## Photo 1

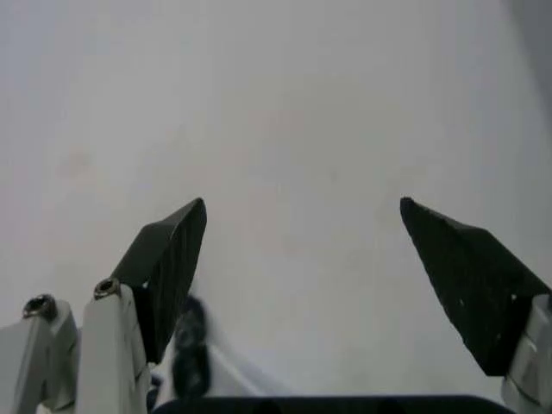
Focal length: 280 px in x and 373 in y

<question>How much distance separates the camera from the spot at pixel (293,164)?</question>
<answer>Roughly 12.4 in</answer>
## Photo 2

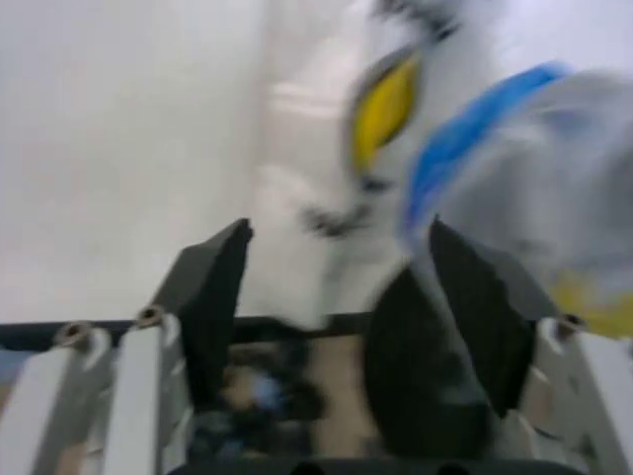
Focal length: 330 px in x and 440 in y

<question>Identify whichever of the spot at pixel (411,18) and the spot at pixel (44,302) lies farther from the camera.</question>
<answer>The spot at pixel (44,302)</answer>
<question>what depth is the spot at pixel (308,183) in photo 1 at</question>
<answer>Roughly 12.3 in</answer>
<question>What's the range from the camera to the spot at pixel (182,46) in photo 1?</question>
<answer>Roughly 16.0 in</answer>
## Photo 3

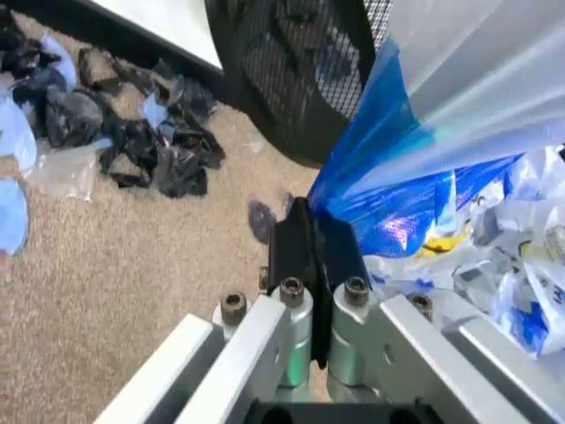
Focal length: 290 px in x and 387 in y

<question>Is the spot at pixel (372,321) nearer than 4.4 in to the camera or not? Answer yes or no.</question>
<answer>Yes</answer>
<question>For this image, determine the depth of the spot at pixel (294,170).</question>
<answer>Roughly 24.2 in</answer>
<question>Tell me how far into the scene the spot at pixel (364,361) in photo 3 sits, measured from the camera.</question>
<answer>Roughly 3.5 in</answer>
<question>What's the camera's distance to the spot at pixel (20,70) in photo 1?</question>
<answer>Roughly 17.8 in</answer>
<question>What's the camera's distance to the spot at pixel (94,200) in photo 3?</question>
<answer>Roughly 12.8 in</answer>
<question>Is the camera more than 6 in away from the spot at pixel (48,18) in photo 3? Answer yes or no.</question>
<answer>Yes</answer>
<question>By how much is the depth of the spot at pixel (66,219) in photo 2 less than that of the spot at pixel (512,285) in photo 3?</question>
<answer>10.6 in</answer>
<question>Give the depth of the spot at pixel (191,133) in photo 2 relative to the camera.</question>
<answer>Roughly 13.1 in</answer>
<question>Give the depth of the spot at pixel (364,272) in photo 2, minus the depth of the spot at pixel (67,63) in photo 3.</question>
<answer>7.9 in</answer>
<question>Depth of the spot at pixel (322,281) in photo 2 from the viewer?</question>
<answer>Roughly 13.7 in</answer>
